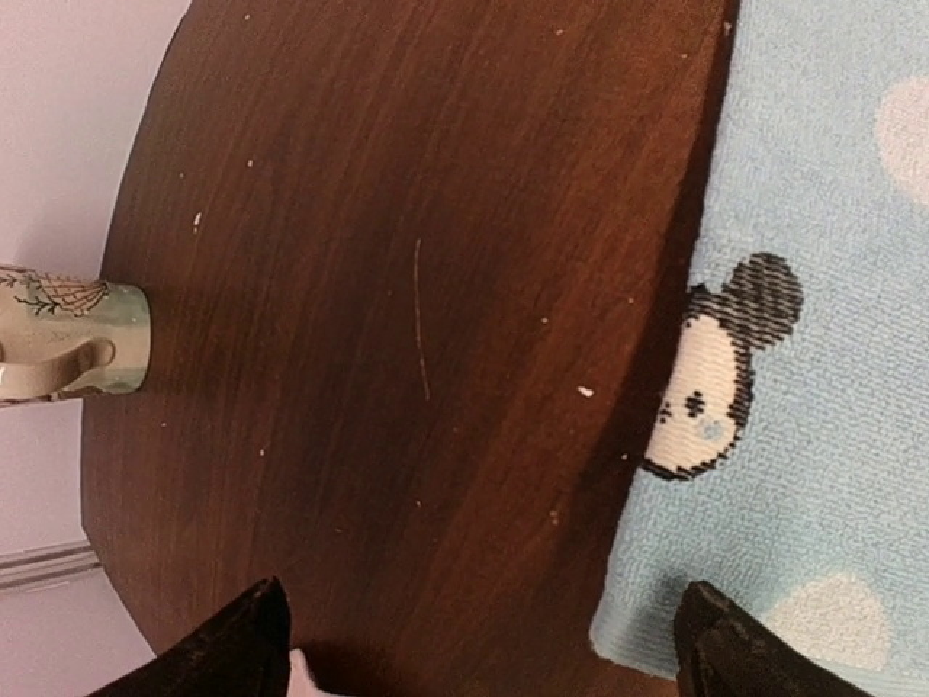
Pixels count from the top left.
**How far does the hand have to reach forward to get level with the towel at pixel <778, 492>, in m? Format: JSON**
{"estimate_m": 0.012}

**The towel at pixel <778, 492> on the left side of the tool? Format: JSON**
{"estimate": false}

